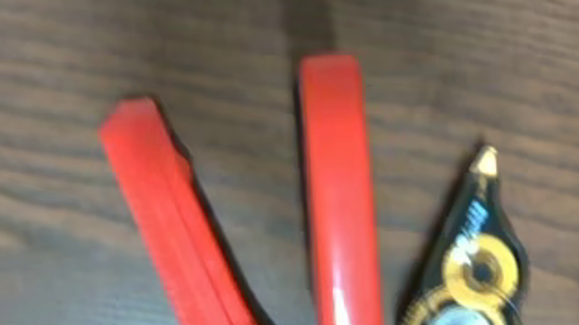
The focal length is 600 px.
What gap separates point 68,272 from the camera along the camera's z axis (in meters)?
0.227

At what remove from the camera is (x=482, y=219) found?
0.736 feet

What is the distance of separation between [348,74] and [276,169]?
2.19 inches

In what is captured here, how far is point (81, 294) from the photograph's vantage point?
0.227m

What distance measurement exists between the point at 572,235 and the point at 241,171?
5.40 inches

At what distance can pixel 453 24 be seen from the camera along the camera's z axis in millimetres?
242

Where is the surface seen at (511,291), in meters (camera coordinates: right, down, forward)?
(0.085, 0.049, 0.227)

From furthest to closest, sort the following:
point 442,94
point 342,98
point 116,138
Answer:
point 442,94 → point 116,138 → point 342,98

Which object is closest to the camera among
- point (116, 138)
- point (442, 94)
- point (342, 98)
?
point (342, 98)

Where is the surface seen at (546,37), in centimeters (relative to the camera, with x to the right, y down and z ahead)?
(10.7, -5.2, 24.5)

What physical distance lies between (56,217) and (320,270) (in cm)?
10.3

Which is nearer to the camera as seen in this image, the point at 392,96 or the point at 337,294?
the point at 337,294

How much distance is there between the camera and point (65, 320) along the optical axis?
0.226 m

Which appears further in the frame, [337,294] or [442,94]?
[442,94]

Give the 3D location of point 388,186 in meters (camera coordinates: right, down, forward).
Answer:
(0.039, 0.009, 0.237)

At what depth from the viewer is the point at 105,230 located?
0.749ft

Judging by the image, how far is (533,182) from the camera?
9.52 inches

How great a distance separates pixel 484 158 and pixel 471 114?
0.069 feet

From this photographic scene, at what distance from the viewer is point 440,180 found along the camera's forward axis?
23.9 centimetres

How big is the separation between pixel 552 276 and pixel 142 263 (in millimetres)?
163

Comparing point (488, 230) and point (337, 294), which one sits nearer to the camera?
point (337, 294)

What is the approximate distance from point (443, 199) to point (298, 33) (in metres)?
0.088

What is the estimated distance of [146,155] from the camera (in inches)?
8.62
